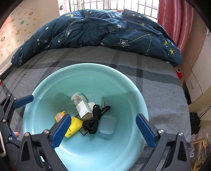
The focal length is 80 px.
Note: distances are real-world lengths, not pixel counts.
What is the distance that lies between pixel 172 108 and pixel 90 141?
0.899 feet

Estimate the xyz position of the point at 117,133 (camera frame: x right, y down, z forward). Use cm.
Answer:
(3.2, 10.0, 17.3)

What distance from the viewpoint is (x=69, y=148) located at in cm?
15.8

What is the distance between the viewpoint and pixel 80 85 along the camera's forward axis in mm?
228

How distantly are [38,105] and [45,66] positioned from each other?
0.325m

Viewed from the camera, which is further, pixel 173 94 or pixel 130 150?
pixel 173 94

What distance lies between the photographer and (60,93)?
216mm

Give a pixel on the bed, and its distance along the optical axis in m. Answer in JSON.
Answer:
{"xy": [164, 92], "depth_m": 0.239}

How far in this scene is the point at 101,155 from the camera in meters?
0.140

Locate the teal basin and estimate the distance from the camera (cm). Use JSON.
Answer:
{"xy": [43, 85], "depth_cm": 17.7}

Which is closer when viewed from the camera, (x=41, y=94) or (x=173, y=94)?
(x=41, y=94)

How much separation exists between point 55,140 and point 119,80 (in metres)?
0.159

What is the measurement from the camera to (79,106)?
0.200 meters

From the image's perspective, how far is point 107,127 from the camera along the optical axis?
19.1 centimetres

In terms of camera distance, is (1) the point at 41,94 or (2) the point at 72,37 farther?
(2) the point at 72,37

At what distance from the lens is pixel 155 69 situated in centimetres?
31.2

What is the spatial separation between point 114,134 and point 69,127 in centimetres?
11.5

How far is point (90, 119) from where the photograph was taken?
0.196 metres

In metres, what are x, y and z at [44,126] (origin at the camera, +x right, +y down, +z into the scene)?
(-0.162, 0.095, 0.162)
